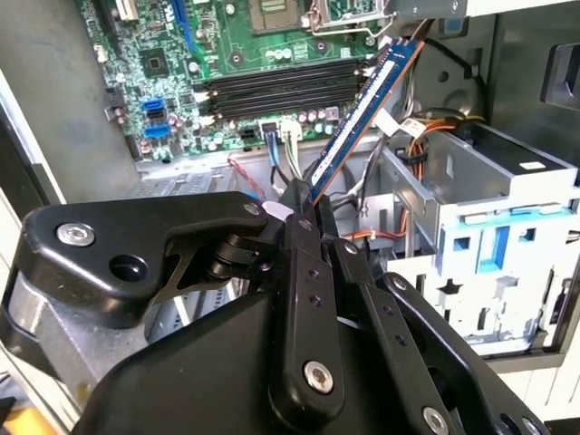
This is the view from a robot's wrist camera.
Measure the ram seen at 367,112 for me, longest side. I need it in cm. Probably 6.8 centimetres.
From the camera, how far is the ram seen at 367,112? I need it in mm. Approximately 144 millimetres.
